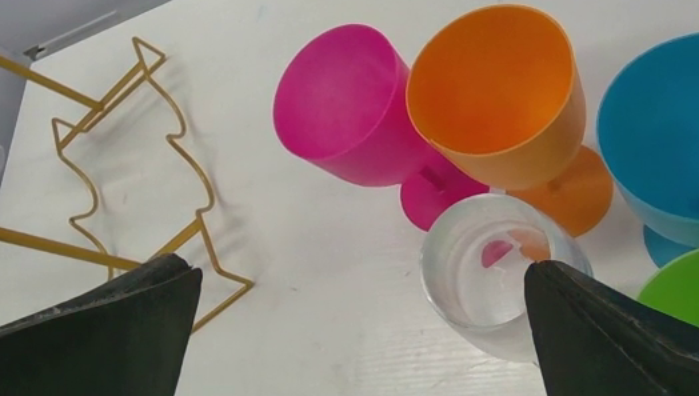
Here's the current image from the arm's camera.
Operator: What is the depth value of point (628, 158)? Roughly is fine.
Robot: 26 centimetres
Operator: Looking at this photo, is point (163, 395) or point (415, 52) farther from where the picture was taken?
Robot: Point (415, 52)
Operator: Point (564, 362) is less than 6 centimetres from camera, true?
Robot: No
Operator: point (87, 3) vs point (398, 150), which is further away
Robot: Point (87, 3)
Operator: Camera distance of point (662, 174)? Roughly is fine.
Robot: 29 centimetres
